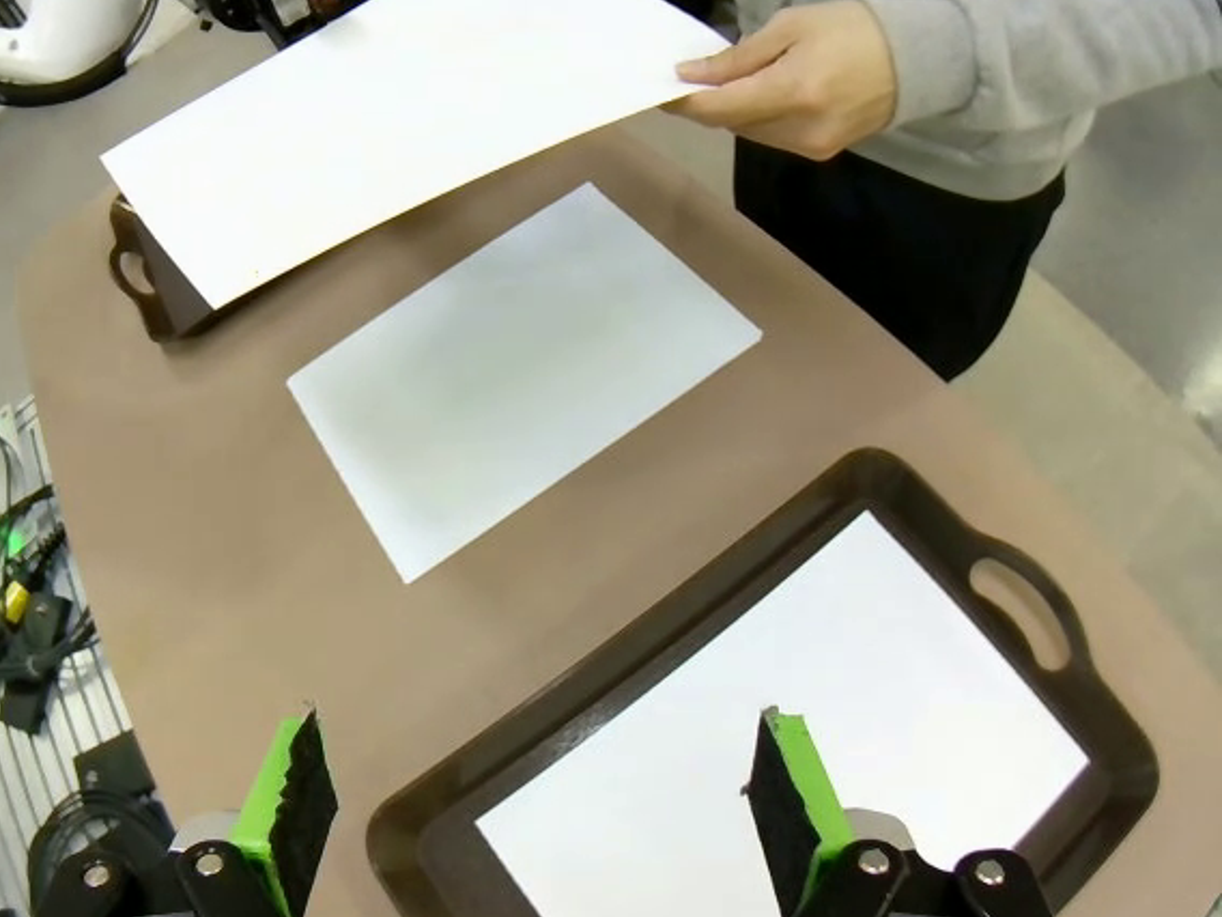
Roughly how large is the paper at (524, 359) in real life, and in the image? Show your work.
Physical size: about 29.5 cm
Endpoints: (345, 482), (674, 258)
Size in pixels = sqrt((674 - 345)^2 + (482 - 258)^2) = 398 px
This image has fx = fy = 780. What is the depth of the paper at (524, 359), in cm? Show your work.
Distance from the camera = focal length * physical size / size in pixels = 780 * 29.5 / 398 = 57.8 cm
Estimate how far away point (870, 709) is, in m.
0.40
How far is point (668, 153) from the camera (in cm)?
180.4
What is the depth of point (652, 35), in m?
0.37
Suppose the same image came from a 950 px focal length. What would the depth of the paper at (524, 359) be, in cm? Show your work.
Distance from the camera = focal length * physical size / size in pixels = 950 * 29.5 / 398 = 70.4 cm
